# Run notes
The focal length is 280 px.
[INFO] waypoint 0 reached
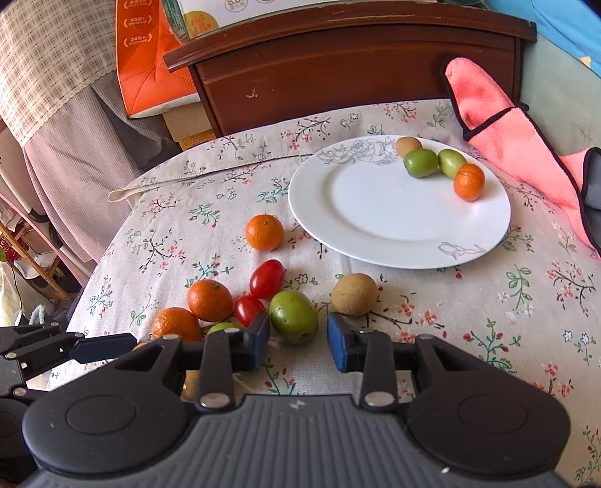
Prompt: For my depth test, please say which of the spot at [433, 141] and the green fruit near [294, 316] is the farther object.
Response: the spot at [433, 141]

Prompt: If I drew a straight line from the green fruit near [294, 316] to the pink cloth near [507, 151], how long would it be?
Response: about 30.4 cm

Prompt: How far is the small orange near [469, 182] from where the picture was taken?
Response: about 19.8 cm

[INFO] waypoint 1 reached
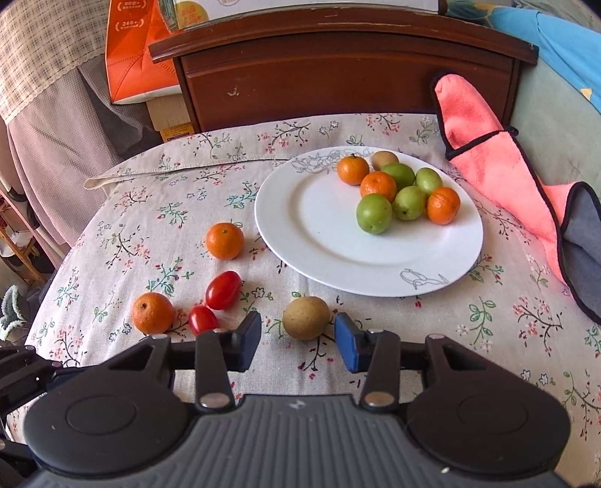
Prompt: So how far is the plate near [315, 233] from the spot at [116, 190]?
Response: about 30.1 cm

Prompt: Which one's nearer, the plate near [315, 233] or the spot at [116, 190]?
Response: the plate near [315, 233]

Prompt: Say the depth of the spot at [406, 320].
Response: about 17.2 cm

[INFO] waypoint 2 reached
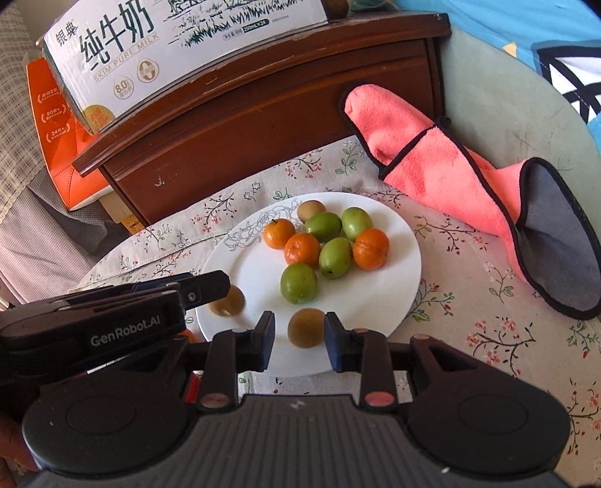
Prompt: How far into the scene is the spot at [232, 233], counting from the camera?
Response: about 30.2 cm

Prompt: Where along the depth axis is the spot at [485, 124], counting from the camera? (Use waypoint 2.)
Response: about 23.1 cm

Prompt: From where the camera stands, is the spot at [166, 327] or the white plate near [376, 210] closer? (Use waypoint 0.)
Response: the spot at [166, 327]

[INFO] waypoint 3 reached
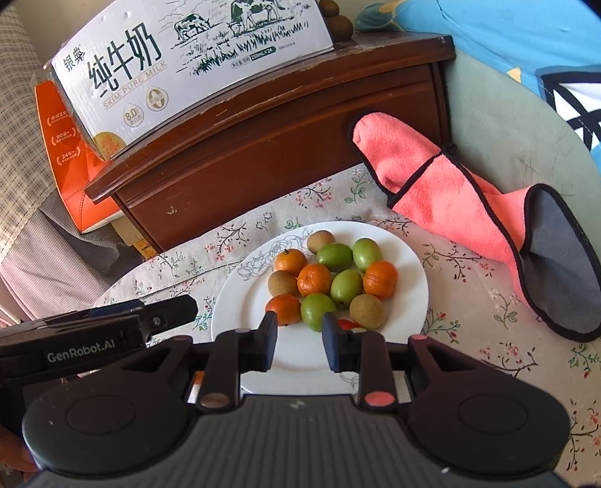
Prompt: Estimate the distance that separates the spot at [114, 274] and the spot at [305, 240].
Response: about 46.5 cm

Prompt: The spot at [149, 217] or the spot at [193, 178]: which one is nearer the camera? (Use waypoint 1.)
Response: the spot at [149, 217]

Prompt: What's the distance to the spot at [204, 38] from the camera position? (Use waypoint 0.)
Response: about 24.2 cm

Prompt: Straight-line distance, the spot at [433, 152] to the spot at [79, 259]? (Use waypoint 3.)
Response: about 62.2 cm

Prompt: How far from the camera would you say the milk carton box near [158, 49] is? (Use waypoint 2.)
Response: about 23.9 cm

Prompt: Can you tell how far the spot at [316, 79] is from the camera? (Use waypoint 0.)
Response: about 29.6 cm

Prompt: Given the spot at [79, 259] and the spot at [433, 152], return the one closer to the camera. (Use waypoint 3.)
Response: the spot at [433, 152]

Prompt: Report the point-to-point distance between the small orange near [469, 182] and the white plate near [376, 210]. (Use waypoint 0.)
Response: about 8.7 cm

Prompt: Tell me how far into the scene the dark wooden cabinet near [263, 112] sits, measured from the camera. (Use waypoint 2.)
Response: about 28.3 cm

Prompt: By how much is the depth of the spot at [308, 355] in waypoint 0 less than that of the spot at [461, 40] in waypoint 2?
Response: 3.5 cm

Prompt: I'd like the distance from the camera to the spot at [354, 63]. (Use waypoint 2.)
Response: about 24.9 cm

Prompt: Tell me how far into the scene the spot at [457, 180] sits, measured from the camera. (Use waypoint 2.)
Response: about 23.2 cm

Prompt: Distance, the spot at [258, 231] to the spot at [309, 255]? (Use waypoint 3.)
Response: about 7.6 cm

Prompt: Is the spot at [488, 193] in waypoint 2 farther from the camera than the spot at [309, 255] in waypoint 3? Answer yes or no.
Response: no

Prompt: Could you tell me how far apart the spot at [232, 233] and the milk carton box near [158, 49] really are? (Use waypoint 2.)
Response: about 25.2 cm

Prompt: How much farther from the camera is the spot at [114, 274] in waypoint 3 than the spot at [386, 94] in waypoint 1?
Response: 23.1 cm

